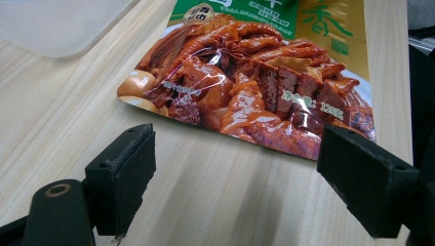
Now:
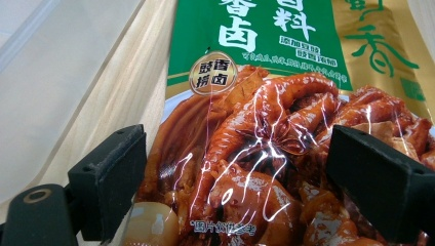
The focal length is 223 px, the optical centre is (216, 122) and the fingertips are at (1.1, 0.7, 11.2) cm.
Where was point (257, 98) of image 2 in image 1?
[221, 29]
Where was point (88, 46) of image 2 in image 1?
out of view
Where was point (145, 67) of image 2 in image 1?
[159, 10]
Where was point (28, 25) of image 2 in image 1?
out of view
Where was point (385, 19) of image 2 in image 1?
[339, 3]
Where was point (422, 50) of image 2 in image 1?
[360, 26]
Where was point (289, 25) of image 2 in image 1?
out of view
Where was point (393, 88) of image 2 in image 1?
[323, 43]
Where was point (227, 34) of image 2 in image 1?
out of view
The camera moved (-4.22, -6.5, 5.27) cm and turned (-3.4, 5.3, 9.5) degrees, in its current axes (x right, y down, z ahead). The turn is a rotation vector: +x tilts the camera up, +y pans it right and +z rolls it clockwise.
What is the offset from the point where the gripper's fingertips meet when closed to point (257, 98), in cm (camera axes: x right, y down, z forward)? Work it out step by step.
In image 1: (221, 29)
Lens distortion: small
Corrected for the turn = (221, 29) rotated by (3.4, -5.3, -9.5) degrees = (183, 15)
Disparity in y = 15 - 98 = -83 px
Pixels from centre = 15 - 122 = -107 px
Depth = (focal length × move down - pixels from centre × move ahead) / disparity = (223 × (-6.5) - (-107) × 5.27) / (-83) = (-1449.5 - (-563.89)) / (-83) = -885.61 / (-83) = 10.7 cm
Right of the camera = (x - centre x) × depth / focal length = (257 - 216) × 10.7 / 223 = 2.0 cm
Down from the camera = (y - centre y) × depth / focal length = (98 - 122) × 10.7 / 223 = -1.2 cm
Offset = (right, down, depth) - fingertips = (2.0, -1.2, 10.7) - (1.1, 0.7, 11.2) = (0.9, -1.9, -0.5) cm
Is that point where the fingertips would close? no
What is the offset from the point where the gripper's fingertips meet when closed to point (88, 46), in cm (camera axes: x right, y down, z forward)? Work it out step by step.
In image 1: out of view, so can't triangulate
Estimated depth ≈ 12.6 cm
Right of the camera = (x - centre x) × depth / focal length = (88 - 216) × 12.6 / 223 = -7.2 cm
Down from the camera = (y - centre y) × depth / focal length = (46 - 122) × 12.6 / 223 = -4.3 cm
Offset = (right, down, depth) - fingertips = (-7.2, -4.3, 12.6) - (1.1, 0.7, 11.2) = (-8.3, -5.0, 1.4) cm
Is that point where the fingertips would close? no
